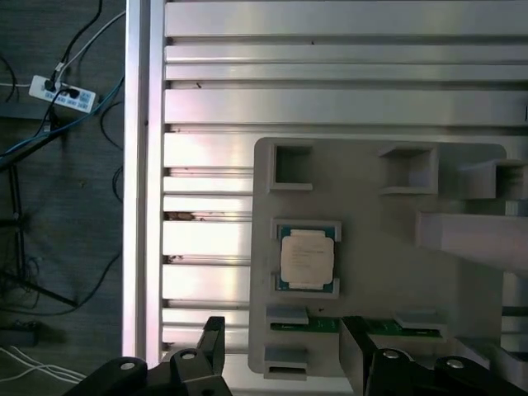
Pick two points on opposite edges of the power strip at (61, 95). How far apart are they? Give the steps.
True size ≈ 7.5 cm
Opposite edges: (59, 105), (65, 84)
Size in pixels = √((65 − 59)² + (105 − 84)²) = 22 px
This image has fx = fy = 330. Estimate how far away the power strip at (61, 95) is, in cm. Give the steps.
Depth = focal length × true size ÷ size in pixels = 330 × 7.5 ÷ 22 = 112.5 cm
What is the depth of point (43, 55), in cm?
115.7
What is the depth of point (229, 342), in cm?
29.5
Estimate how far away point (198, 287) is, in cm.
29.5
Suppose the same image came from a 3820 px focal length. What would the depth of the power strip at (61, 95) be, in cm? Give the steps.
Depth = focal length × true size ÷ size in pixels = 3820 × 7.5 ÷ 22 = 1302.3 cm
